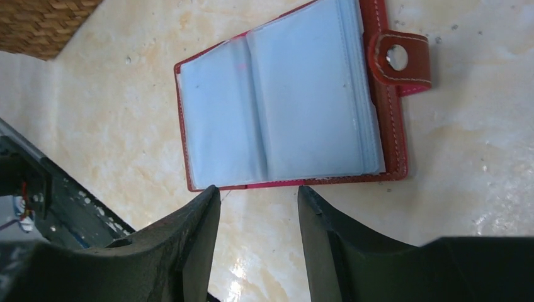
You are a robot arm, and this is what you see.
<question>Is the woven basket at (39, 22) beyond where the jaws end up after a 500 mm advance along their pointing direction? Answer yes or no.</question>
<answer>No</answer>
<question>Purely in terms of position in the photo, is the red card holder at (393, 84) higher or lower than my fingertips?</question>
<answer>Higher</answer>
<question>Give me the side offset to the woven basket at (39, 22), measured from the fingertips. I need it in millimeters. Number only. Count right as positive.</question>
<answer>-231</answer>
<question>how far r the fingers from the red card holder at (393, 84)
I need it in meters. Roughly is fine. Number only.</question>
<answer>0.08</answer>
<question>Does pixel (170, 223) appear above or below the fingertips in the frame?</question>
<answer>Below</answer>
